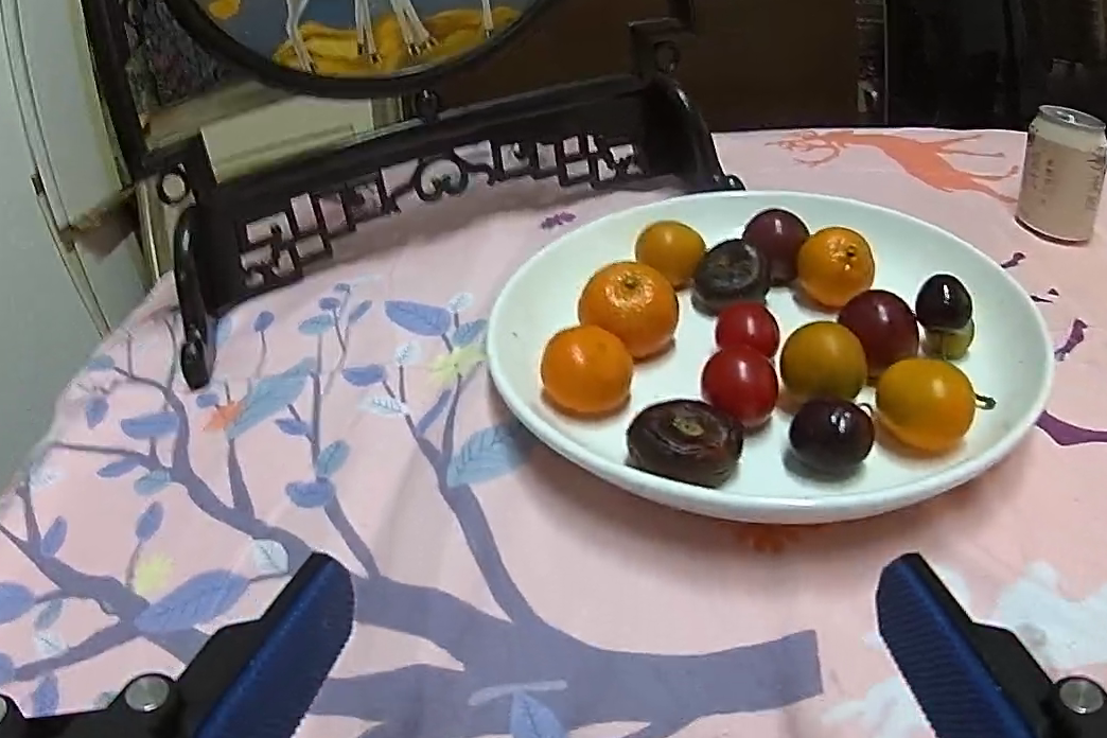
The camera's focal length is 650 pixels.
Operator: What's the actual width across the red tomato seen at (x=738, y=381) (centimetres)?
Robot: 3.1
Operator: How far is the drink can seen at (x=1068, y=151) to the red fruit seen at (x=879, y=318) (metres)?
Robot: 0.255
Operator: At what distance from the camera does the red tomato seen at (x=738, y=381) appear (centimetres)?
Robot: 24.4
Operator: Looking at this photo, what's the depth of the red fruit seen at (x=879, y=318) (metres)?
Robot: 0.258
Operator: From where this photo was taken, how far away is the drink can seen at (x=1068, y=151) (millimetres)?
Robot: 348
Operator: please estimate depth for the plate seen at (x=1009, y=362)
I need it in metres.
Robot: 0.253
